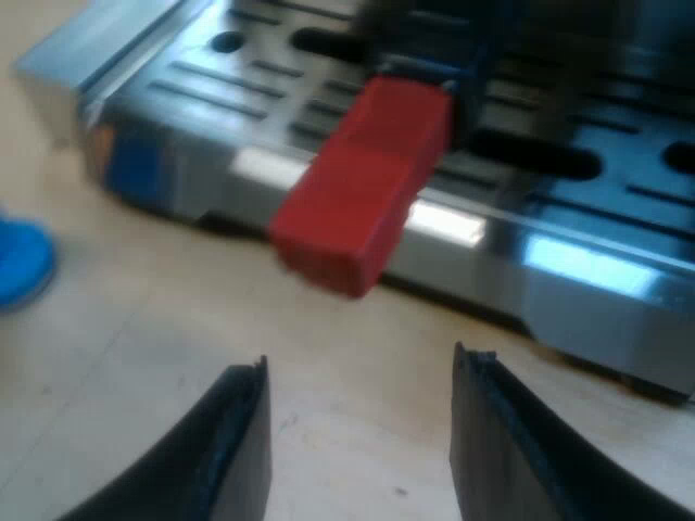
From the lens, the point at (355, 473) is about 10.2 inches away.
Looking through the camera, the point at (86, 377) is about 11.7 inches away.
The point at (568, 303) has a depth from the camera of 9.7 inches.
